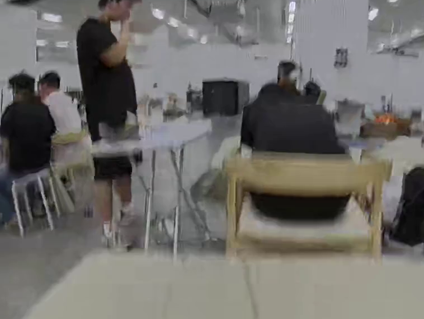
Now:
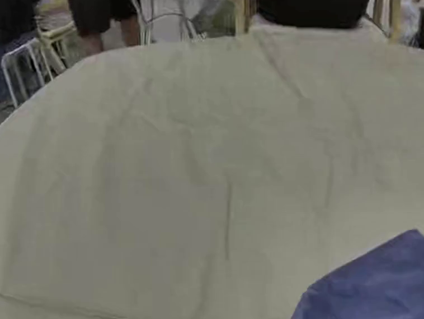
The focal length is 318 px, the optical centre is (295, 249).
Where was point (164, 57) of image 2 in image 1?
[157, 287]
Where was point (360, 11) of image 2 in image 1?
[343, 203]
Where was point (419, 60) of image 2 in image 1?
[396, 284]
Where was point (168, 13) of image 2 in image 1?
[167, 180]
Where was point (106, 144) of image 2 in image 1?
out of view
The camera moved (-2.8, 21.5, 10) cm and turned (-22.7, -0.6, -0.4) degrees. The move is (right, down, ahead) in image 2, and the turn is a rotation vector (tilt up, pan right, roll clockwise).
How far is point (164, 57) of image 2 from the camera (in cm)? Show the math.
Match in image 1: (157, 287)
Lens distortion: too large to triangulate
Estimated depth: about 54.5 cm
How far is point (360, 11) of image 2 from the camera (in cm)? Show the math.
Match in image 1: (343, 203)
Lens distortion: too large to triangulate
Estimated depth: about 86.7 cm
